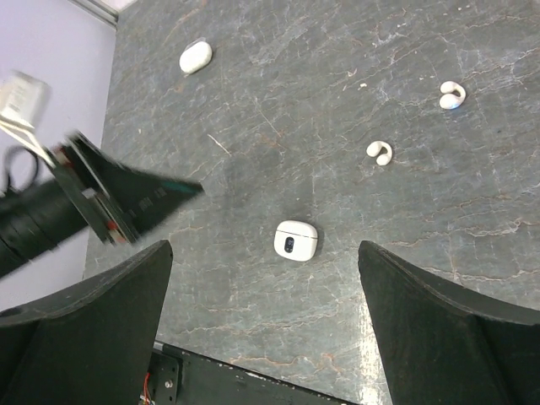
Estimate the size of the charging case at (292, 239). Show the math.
Physical size ≈ 5.2 cm
Opposite edges: (275, 235), (316, 246)
Size in the image = √((316 − 275)² + (246 − 235)²) = 42 px
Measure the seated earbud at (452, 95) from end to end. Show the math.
Physical size ≈ 2.6 cm
Opposite edges: (452, 108), (454, 82)
Size in the image = √((454 − 452)² + (108 − 82)²) = 26 px
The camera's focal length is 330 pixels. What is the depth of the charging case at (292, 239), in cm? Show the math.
Distance from the camera = focal length × physical size / size in the image = 330 × 5.2 / 42 = 40.9 cm
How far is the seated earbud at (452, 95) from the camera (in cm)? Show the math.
Distance from the camera = focal length × physical size / size in the image = 330 × 2.6 / 26 = 33.0 cm
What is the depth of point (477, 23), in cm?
32.6
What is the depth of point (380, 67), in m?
0.379
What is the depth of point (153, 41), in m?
0.677
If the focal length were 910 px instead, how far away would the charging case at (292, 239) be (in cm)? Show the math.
Distance from the camera = focal length × physical size / size in the image = 910 × 5.2 / 42 = 112.7 cm
